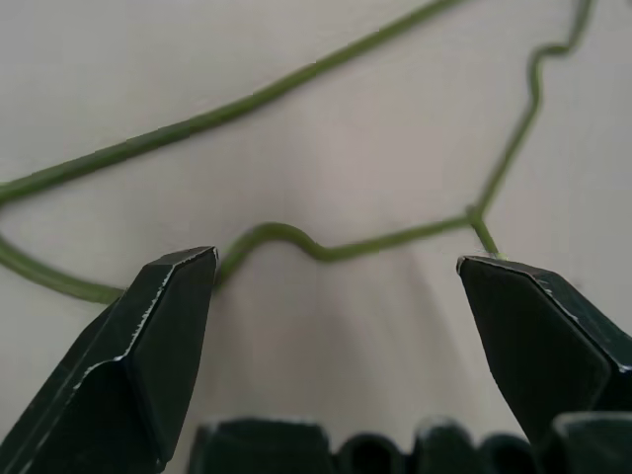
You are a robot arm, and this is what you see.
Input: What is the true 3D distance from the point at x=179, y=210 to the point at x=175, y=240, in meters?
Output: approx 0.008 m
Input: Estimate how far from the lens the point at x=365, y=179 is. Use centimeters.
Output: 13.7 cm.
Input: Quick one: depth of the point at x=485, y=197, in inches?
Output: It's 6.4 in away.
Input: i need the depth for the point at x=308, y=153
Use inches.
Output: Estimated at 5.1 in.
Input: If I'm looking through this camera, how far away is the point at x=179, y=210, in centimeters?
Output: 10.9 cm.
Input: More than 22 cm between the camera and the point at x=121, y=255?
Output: Nope
